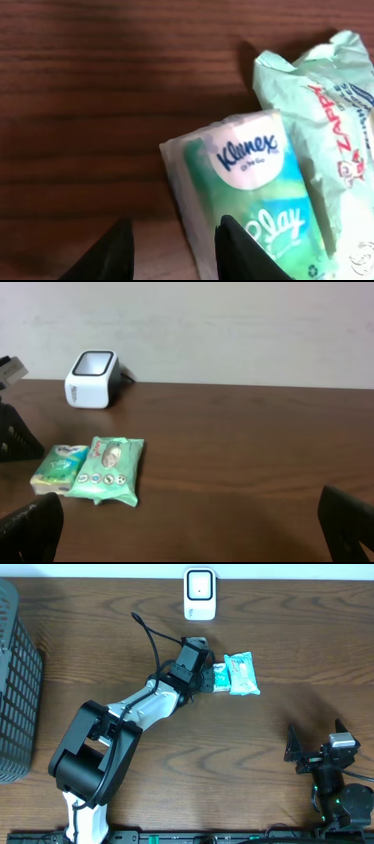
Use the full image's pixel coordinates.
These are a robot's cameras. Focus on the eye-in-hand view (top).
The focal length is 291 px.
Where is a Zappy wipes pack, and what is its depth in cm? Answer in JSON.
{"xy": [349, 165], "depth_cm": 11.8}
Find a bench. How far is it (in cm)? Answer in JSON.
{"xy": [19, 102], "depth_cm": 11.8}
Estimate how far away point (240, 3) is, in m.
0.157
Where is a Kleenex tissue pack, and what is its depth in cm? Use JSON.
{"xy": [251, 191], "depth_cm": 10.7}
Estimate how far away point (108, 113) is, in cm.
12.8
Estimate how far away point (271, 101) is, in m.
0.125
